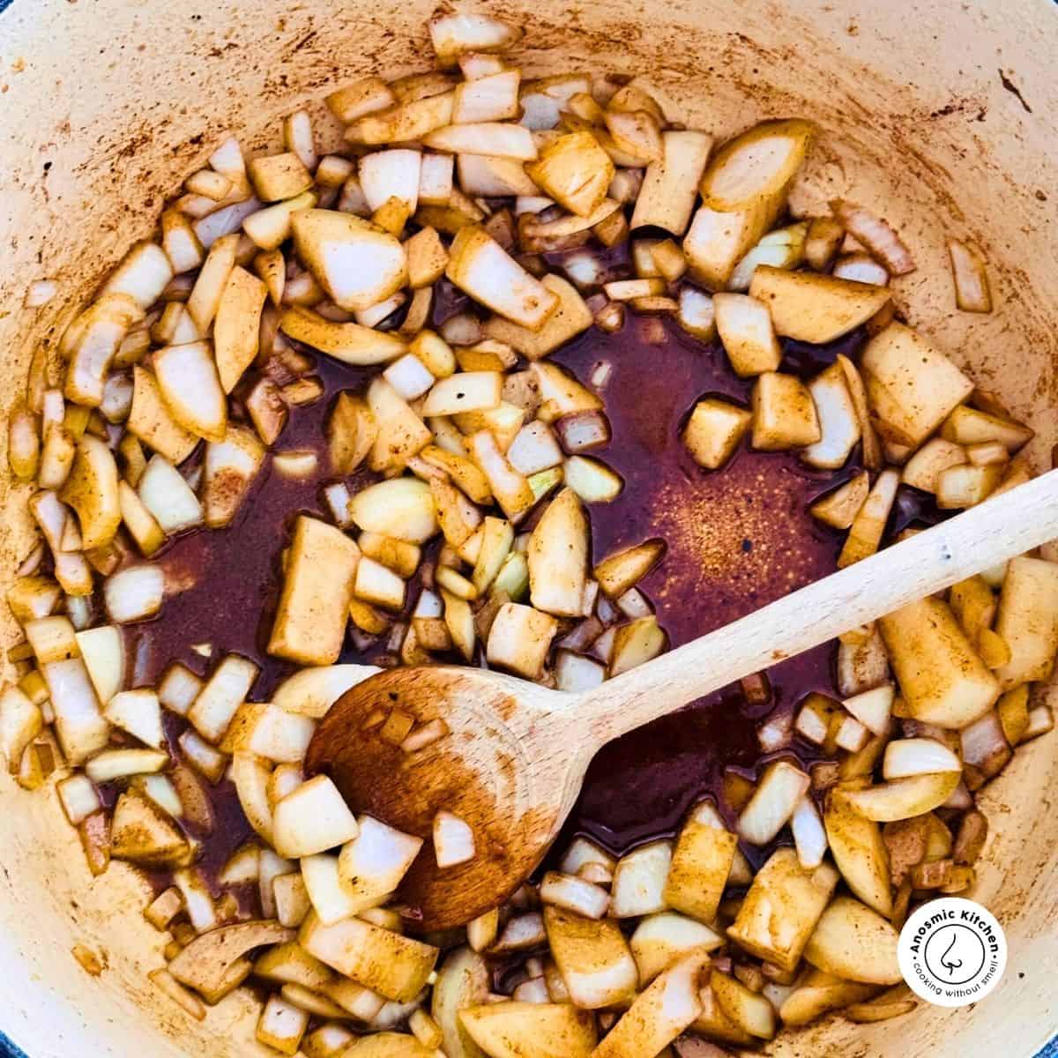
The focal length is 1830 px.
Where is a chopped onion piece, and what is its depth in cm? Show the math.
Position in the image: (917, 757)
Edges: (884, 758), (957, 757)
Size in pixels = √((957 - 884)² + (758 - 757)²) = 73 px
Real size ≈ 1.8 cm
Distance from the camera = focal length · real size / size in pixels = 1830 · 1.8 / 73 = 45.1 cm
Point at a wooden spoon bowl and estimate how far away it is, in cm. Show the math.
Position in the image: (449, 779)
Edges: (376, 674), (518, 883)
Size in pixels = √((518 - 376)² + (883 - 674)²) = 253 px
Real size ≈ 6.1 cm
Distance from the camera = focal length · real size / size in pixels = 1830 · 6.1 / 253 = 44.1 cm
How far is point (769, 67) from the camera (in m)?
0.455
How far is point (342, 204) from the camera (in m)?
0.461
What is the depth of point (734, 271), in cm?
46.6
